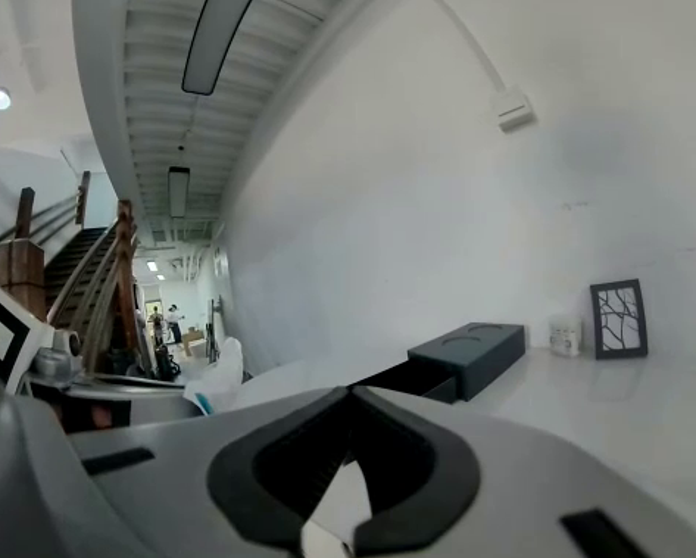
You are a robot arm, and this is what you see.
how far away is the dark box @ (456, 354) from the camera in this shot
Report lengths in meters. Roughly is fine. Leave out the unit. 0.37
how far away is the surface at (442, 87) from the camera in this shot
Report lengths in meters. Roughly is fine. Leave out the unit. 0.50
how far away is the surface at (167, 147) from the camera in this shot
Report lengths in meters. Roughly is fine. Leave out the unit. 1.52
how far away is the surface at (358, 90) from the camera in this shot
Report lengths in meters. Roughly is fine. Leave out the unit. 0.73
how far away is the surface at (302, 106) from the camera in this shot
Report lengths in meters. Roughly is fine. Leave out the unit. 1.03
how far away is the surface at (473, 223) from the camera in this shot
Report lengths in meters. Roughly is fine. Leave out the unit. 0.51
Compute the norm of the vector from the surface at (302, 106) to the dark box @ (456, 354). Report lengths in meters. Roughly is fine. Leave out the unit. 1.35
